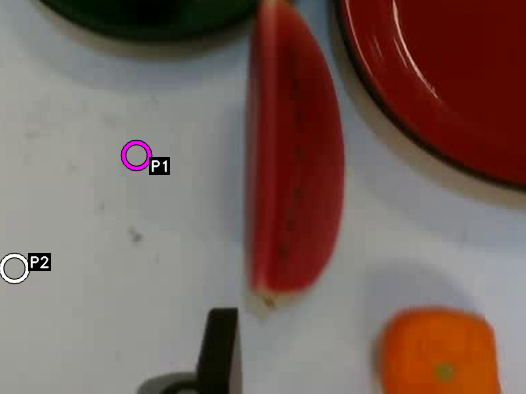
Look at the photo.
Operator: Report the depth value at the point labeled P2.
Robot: 19.3 inches
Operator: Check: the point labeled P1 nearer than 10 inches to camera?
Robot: no
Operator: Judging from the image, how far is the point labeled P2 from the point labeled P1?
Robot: 3.9 inches
